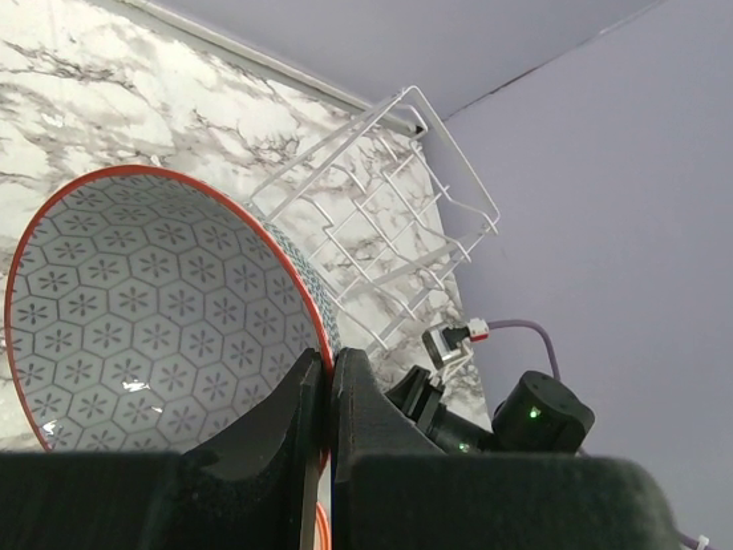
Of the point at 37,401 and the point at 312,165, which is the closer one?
the point at 37,401

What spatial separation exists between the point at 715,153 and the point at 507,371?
414 mm

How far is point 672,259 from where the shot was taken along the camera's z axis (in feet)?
2.292

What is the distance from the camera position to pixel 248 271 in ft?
0.548

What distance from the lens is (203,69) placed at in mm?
548

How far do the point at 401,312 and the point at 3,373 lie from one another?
0.460 meters

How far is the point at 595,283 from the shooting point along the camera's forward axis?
2.492 feet

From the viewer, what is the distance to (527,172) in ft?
2.725

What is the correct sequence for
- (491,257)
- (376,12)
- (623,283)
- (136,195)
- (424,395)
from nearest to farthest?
1. (136,195)
2. (424,395)
3. (376,12)
4. (623,283)
5. (491,257)

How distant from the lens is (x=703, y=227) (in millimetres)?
678

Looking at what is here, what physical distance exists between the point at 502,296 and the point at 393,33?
42.5 centimetres

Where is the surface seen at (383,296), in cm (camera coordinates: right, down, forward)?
(2.1, 2.9, 68.0)

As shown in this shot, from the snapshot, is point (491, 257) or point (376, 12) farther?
point (491, 257)

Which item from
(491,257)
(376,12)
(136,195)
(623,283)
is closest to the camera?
(136,195)

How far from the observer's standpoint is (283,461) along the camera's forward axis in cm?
7.3

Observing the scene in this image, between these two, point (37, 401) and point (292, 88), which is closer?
point (37, 401)

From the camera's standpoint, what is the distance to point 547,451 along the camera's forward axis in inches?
17.03

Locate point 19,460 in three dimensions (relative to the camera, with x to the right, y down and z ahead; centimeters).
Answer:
(-2.3, 1.2, 3.3)

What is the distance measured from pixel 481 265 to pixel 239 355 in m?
0.734

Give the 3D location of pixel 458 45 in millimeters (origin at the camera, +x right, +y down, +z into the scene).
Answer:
(128, -317, 733)

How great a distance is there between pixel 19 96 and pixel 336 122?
402 millimetres

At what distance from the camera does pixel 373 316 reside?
65.2 centimetres

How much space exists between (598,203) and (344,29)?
1.407ft
